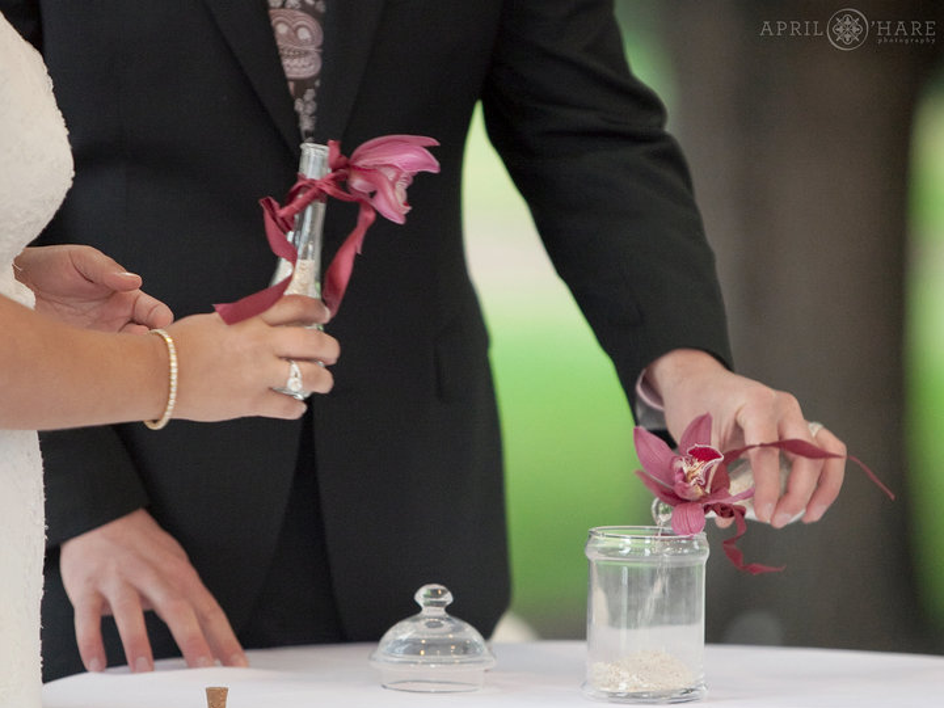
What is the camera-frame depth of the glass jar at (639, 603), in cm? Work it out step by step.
Edge pixels: (646, 525), (646, 702)
Real span across the view ≈ 12.9 cm
Apparent span = 702 - 525 = 177 px
Focal length ≈ 4180 px
Depth = focal length · real span / apparent span = 4180 · 12.9 / 177 = 304.6 cm
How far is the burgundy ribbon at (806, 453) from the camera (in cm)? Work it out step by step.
Edge pixels: (726, 555), (868, 466)
Real span across the view ≈ 12.5 cm
Apparent span = √((868 - 726)² + (555 - 466)²) = 168 px
Depth = focal length · real span / apparent span = 4180 · 12.5 / 168 = 311.0 cm
